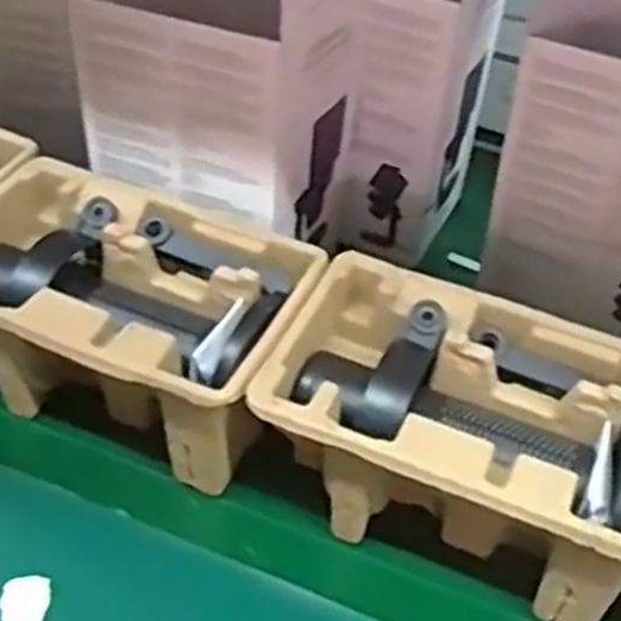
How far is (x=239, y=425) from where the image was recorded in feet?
1.92

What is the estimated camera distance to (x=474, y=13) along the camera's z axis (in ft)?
2.03

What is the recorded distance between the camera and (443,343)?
0.54 meters

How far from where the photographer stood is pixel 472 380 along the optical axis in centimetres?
54.6

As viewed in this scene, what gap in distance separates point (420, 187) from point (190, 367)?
0.26 meters

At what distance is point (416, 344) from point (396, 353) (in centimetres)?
3.0

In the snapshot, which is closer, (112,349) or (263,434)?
(112,349)

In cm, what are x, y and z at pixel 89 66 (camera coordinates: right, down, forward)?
(-14.5, -16.1, 60.0)

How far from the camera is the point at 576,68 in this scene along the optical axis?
1.875 ft

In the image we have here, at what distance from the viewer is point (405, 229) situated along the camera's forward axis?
0.73 metres

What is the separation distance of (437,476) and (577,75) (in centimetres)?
27.4

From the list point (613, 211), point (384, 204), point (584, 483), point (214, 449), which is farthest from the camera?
point (384, 204)

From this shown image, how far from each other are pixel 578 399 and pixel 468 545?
0.11 meters

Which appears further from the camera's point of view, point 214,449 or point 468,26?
point 468,26

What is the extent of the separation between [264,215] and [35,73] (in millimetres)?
256

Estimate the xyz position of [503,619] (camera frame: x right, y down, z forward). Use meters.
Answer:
(0.111, 0.176, 0.533)

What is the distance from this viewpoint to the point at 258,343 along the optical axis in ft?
1.73

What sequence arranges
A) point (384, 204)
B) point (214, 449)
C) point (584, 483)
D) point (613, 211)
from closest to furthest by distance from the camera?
point (584, 483) → point (214, 449) → point (613, 211) → point (384, 204)

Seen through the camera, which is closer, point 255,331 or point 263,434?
point 255,331

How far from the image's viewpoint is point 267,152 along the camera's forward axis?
1.912 feet

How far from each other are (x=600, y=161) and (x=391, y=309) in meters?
0.17

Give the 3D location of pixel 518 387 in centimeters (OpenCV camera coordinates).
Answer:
(12.6, 4.7, 56.0)

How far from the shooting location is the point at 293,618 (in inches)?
20.60
